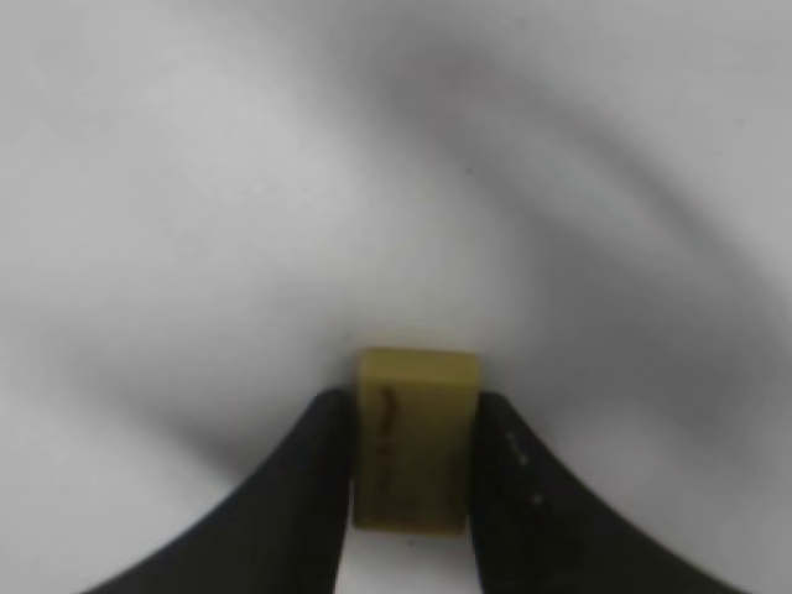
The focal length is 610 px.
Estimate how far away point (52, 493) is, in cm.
11.9
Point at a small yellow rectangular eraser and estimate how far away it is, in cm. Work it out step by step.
Pixel: (416, 395)
Edges: (410, 532), (421, 350)
Apparent span = √((421 - 410)² + (532 - 350)²) = 182 px
True span ≈ 3.4 cm
Distance from the camera = focal length × true span / apparent span = 610 × 3.4 / 182 = 11.4 cm
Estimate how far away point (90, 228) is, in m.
0.106
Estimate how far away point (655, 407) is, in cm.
11.6
